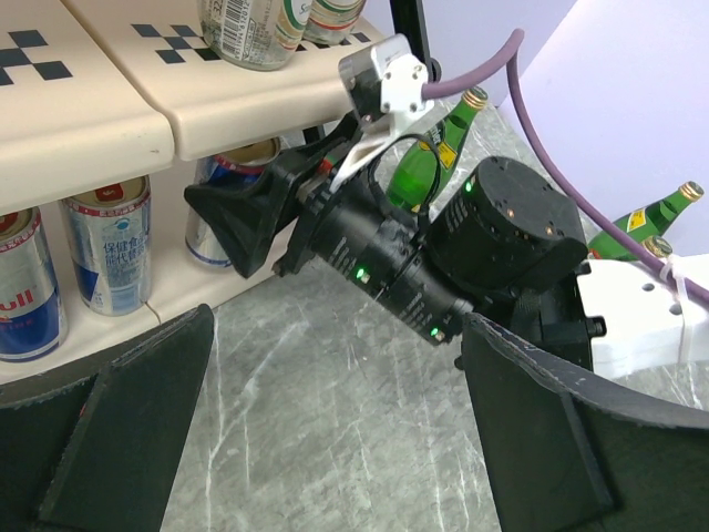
For a time-of-flight sensor at the lens, would the bottle seen at x=412, y=180 or the top tier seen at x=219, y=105 return its echo earlier? Answer the bottle seen at x=412, y=180 or the top tier. -> The top tier.
If both were identical tools, which would look larger to this wrist camera, the top tier or the bottle seen at x=412, y=180? -> The top tier.
If someone crossed the top tier over to the gripper's opposite side, would it move right or left as seen by the camera? -> Right.
In the camera image, which way should you move to go from the bottle seen at x=412, y=180 toward the top tier, right or left? -> Left.
From the camera's perspective, should a hand pushing the bottle seen at x=412, y=180 sideways away from the gripper start on its right or left side? -> Left.
